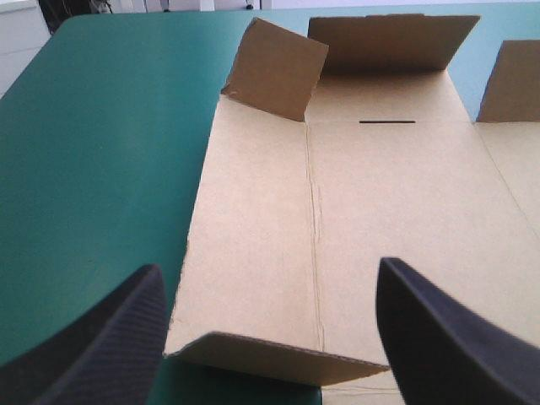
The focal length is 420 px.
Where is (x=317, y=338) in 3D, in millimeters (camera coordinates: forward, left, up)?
(273, -33, -103)

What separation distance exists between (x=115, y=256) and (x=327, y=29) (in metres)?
0.331

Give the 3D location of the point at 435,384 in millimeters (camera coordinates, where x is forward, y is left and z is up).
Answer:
(83, -33, -40)

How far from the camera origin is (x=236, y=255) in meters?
0.299

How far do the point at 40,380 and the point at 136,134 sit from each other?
403 millimetres

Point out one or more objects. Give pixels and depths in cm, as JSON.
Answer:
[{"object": "box", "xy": [380, 212], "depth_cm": 35.5}]

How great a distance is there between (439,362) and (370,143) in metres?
0.360

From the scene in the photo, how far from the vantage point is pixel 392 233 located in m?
0.337

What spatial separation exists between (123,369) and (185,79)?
48.4cm

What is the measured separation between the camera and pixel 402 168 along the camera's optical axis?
0.396m

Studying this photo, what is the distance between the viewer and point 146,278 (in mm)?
104

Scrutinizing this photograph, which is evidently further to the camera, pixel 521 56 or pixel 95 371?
pixel 521 56

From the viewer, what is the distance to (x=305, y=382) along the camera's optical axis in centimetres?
24.8

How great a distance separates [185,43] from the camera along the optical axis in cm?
61.6

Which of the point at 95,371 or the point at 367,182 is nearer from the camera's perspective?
the point at 95,371

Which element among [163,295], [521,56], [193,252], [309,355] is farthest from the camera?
[521,56]

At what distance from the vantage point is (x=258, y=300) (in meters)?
0.279

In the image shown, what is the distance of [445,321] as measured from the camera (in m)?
0.082
